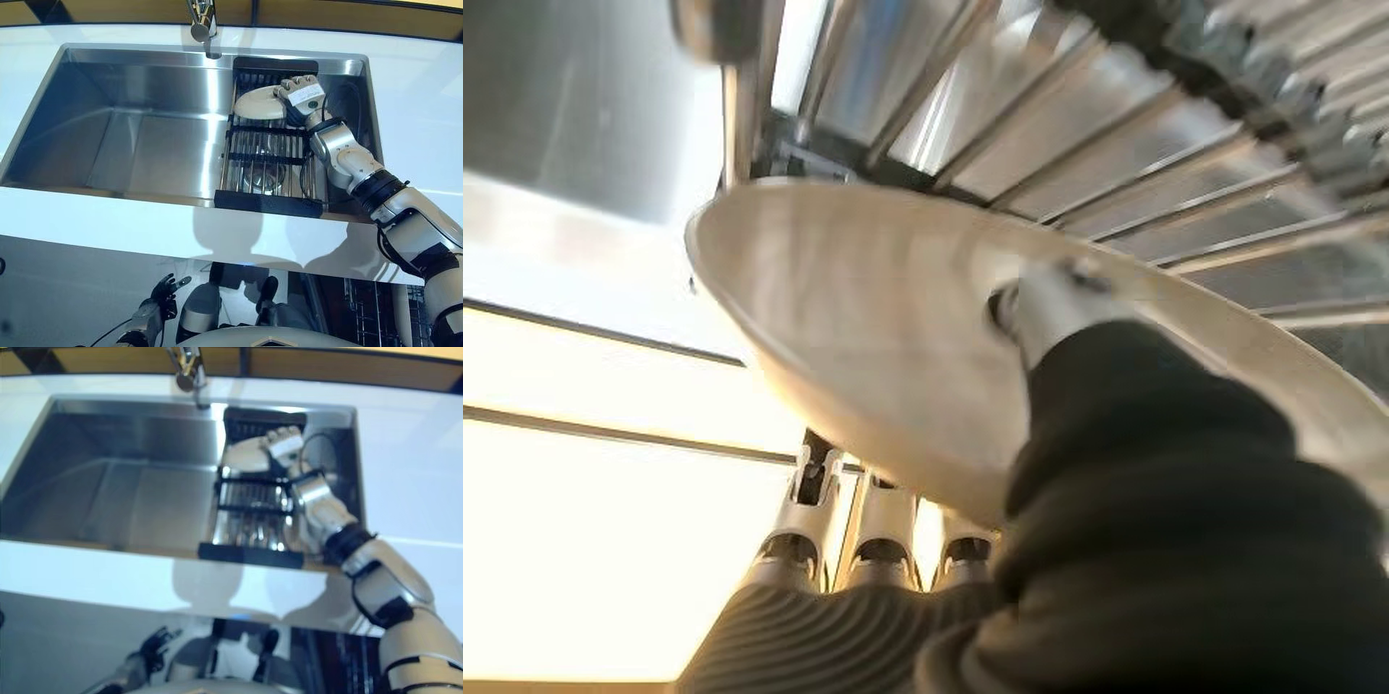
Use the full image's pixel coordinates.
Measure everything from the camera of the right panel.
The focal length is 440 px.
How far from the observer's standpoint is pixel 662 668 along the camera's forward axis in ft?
0.895

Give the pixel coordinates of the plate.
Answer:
(898, 347)
